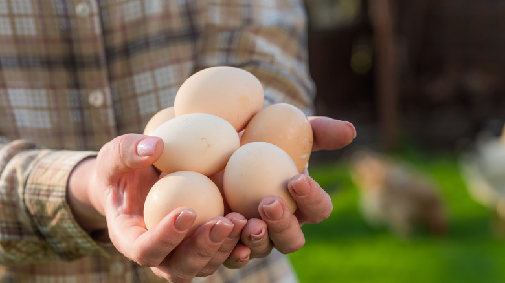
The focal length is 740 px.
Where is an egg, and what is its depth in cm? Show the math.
Pixel: (221, 95)
Opposite edges: (177, 93), (263, 96)
Apparent size = √((263 − 177)² + (96 − 93)²) = 86 px
True size ≈ 6.2 cm
Depth = focal length × true size / apparent size = 740 × 6.2 / 86 = 53.3 cm
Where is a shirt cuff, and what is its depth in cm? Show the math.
Pixel: (57, 205)
Opposite edges: (46, 154), (70, 259)
Apparent size = √((70 − 46)² + (259 − 154)²) = 108 px
True size ≈ 7.7 cm
Depth = focal length × true size / apparent size = 740 × 7.7 / 108 = 52.8 cm
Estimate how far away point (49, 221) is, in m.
0.529
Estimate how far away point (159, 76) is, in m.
0.603
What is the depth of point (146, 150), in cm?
45.1
